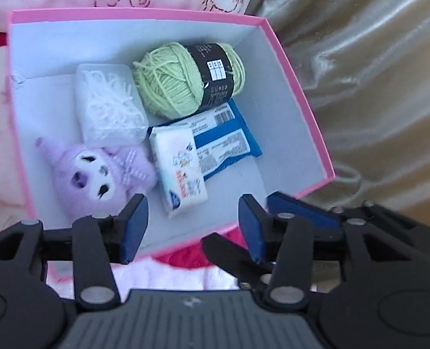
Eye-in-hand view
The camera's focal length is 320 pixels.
The camera sees the surface at [122, 140] at a depth of 29.2cm.
Out of the surface at [247, 120] and the surface at [1, 80], the one further from the camera is the surface at [247, 120].
Between the glossy beige curtain located at [416, 33] and the surface at [279, 93], the nearer to the camera turns out to be the surface at [279, 93].
The surface at [202, 117] sits 36.0cm from the camera.
Of the surface at [230, 325] and the surface at [390, 117], the camera is closer to the surface at [230, 325].
The real-world distance between the surface at [202, 117] and the glossy beige curtain located at [416, 33] is approximately 44.2cm.
The surface at [230, 325] lies at a distance from the surface at [1, 80] of about 32.3cm.
